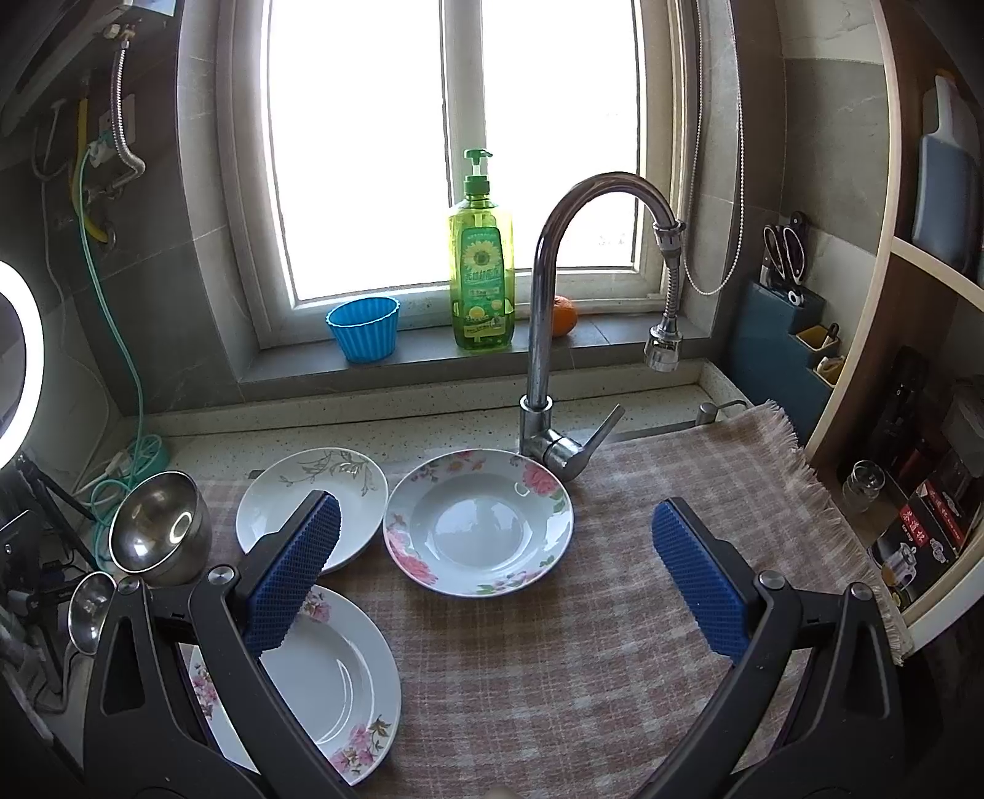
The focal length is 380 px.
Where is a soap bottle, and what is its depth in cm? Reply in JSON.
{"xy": [480, 228], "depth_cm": 45.3}
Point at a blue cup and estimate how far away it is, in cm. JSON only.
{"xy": [363, 326], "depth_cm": 49.1}
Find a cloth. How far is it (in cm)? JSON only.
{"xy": [561, 686], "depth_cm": 22.7}
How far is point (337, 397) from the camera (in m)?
0.53
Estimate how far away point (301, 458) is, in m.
0.42
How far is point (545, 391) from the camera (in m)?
0.40
